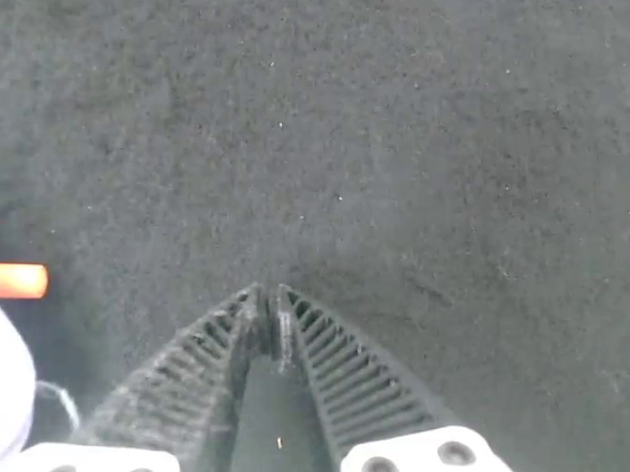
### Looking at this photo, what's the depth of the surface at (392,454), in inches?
It's about 3.1 inches away.

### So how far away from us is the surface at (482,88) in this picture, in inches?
The depth is 7.6 inches.

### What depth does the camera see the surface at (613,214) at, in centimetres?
The camera is 19.0 centimetres from the surface at (613,214).

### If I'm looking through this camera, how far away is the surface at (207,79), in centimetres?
About 17.3 centimetres.

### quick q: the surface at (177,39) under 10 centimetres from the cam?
no

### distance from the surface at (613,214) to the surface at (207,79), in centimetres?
Just about 16.1 centimetres.

